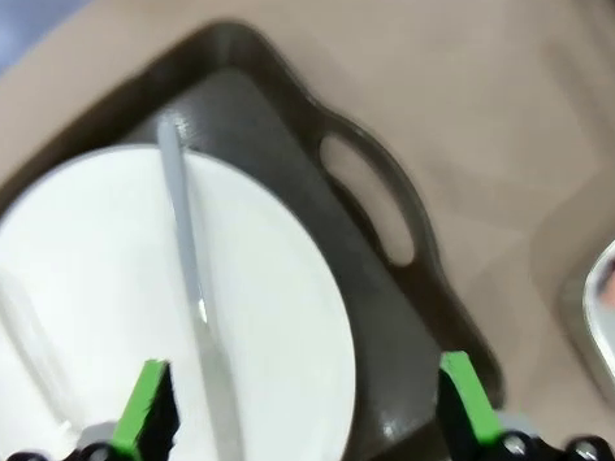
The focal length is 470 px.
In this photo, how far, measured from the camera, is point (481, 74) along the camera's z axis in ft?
0.922

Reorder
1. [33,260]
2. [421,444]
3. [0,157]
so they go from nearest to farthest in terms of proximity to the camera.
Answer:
[421,444] → [33,260] → [0,157]

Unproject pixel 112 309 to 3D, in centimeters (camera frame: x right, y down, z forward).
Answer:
(-11.6, 4.7, 26.2)

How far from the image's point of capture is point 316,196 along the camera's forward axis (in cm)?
27.4

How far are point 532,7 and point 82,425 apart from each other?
41.4 centimetres

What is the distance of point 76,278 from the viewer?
26.5 cm

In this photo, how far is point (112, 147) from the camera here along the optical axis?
286 millimetres

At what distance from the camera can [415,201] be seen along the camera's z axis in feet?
0.771

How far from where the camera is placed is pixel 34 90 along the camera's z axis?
30.3cm

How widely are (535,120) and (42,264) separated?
0.328m

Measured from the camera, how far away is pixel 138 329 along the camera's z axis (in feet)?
0.852

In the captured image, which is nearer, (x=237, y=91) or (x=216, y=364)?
(x=216, y=364)

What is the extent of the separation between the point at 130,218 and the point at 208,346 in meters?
0.087

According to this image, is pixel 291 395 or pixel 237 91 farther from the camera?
pixel 237 91

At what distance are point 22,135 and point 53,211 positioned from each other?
0.274ft

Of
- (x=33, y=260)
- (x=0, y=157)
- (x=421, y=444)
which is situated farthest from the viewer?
(x=0, y=157)

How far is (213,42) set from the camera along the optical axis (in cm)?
27.1

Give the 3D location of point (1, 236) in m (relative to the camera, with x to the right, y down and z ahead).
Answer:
(-0.203, 0.004, 0.268)

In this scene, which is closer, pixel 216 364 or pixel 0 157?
pixel 216 364

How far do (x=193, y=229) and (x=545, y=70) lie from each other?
0.250 m

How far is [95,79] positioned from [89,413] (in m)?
0.225

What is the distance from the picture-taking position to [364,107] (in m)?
0.283

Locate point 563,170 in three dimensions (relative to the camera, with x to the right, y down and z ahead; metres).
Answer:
(0.163, -0.039, 0.270)
